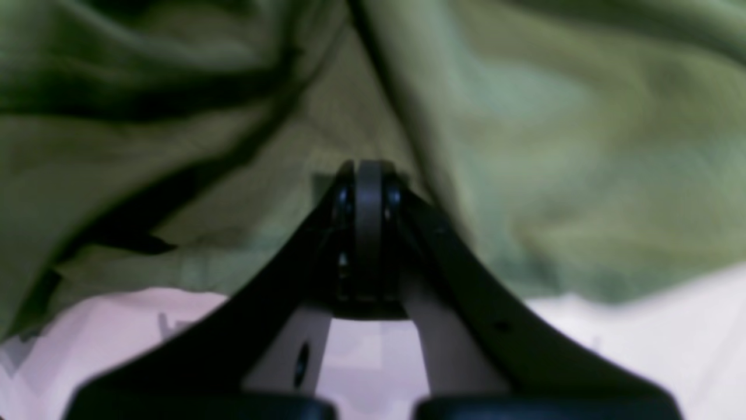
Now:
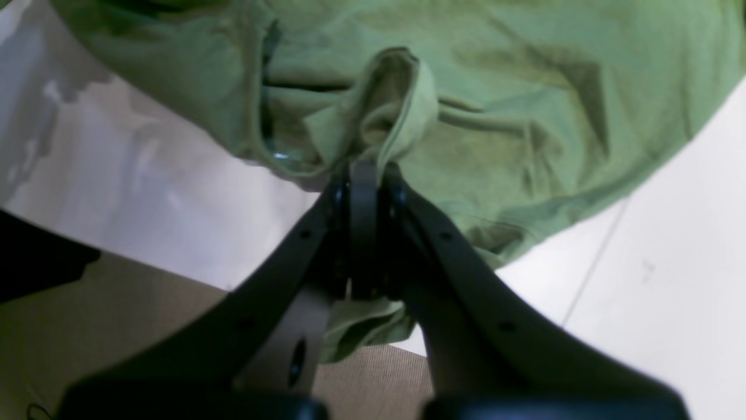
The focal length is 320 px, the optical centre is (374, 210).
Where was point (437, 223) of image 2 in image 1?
on the gripper
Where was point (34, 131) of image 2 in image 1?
out of view
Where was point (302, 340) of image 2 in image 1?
on the gripper
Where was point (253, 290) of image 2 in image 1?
on the gripper
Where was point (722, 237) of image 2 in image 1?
out of view
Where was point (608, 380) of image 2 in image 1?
on the gripper
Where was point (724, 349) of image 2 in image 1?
out of view
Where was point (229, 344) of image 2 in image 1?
on the gripper
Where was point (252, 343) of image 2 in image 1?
on the gripper
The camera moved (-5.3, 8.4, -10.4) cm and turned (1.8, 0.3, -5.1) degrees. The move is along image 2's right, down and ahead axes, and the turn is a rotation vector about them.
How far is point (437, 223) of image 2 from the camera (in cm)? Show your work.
In image 1: it moves with the camera, so can't triangulate
Estimated depth ≈ 8.7 cm
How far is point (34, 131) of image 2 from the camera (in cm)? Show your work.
In image 1: out of view, so can't triangulate
Estimated depth ≈ 24.6 cm
